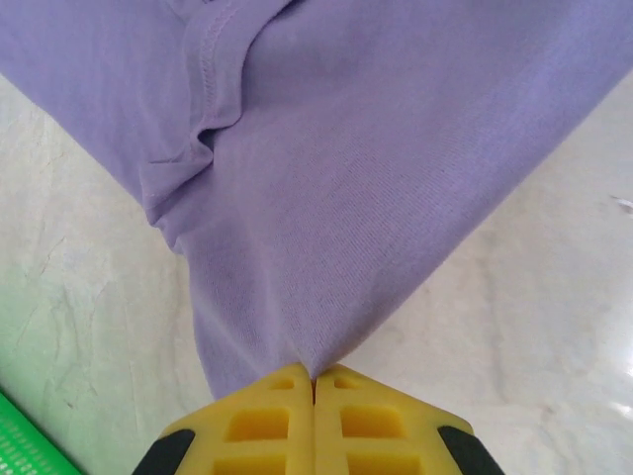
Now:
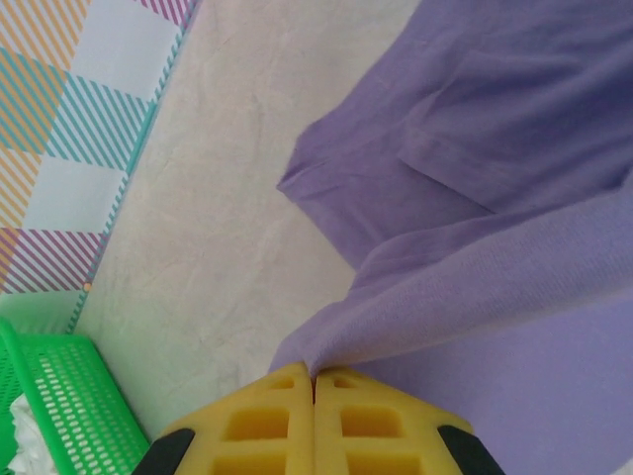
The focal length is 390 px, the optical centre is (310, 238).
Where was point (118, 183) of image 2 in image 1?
out of view
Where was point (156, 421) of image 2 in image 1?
[15, 378]
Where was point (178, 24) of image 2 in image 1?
out of view
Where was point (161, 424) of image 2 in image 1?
[20, 380]
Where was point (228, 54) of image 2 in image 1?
out of view
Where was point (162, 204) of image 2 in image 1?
out of view
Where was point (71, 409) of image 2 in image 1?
out of view
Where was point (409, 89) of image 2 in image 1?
out of view
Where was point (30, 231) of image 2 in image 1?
out of view
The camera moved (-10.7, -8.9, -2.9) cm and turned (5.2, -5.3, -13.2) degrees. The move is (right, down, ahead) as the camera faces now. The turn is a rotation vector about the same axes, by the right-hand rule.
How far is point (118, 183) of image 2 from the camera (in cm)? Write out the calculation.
Match in image 1: out of view, so can't triangulate
Depth ≈ 46.5 cm
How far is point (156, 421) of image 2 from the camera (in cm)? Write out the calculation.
Match in image 1: (15, 378)
Lens distortion: small
With the camera's turn undone = (15, 378) rotated by (-5.2, 5.3, 13.2) degrees = (34, 343)
Shift in x = 34 - 156 = -122 px
Pixels from centre = 34 - 310 = -276 px
Depth = (focal length × move right - pixels from centre × move ahead) / shift = (390 × (-10.7) - (-276) × (-2.9)) / (-122) = (-4173 - 800.4) / (-122) = -4973.4 / (-122) = 40.8 cm
